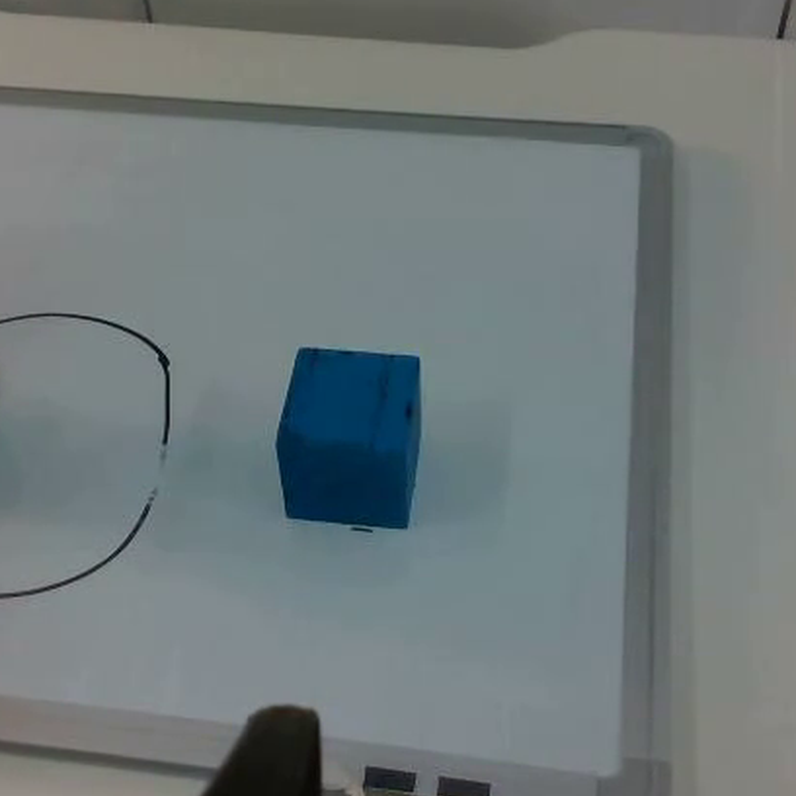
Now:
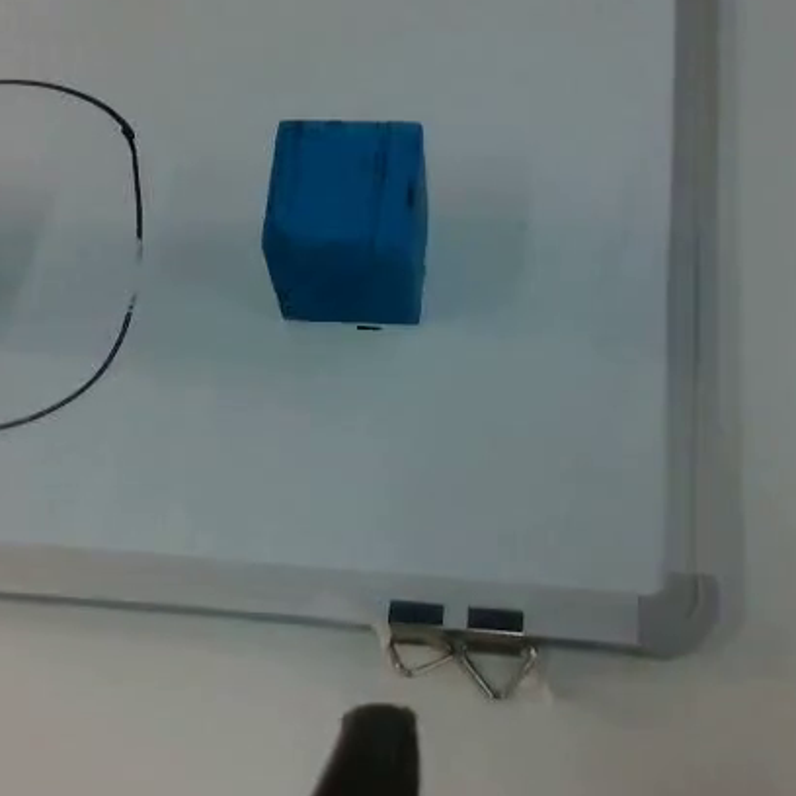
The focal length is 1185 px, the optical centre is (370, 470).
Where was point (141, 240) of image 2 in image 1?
[165, 446]
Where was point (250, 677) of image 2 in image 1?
out of view
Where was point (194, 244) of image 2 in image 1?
[211, 452]
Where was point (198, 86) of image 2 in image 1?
[227, 329]
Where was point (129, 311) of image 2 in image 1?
[149, 502]
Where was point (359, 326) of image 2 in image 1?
[354, 527]
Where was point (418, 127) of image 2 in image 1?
[417, 360]
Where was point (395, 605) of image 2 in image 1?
[370, 771]
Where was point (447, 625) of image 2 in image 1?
[418, 793]
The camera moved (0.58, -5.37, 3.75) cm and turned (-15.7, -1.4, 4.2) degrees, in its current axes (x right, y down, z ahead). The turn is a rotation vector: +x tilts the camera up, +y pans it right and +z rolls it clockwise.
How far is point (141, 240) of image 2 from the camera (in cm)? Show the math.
Match in image 1: (165, 446)
Lens distortion: small
Without the rotation = (165, 446) rotated by (15.7, 1.4, -4.2) degrees = (173, 127)
Shift in y = 127 - 240 = -113 px
Pixels from centre = 127 - 470 = -343 px
Depth = (focal length * move down - pixels from centre * move ahead) / shift = (1185 * (-5.37) - (-343) * 3.75) / (-113) = (-6363.45 - (-1286.25)) / (-113) = -5077.2 / (-113) = 44.9 cm
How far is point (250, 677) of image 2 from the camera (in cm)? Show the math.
Match in image 1: out of view, so can't triangulate
Depth by eye: about 37.8 cm
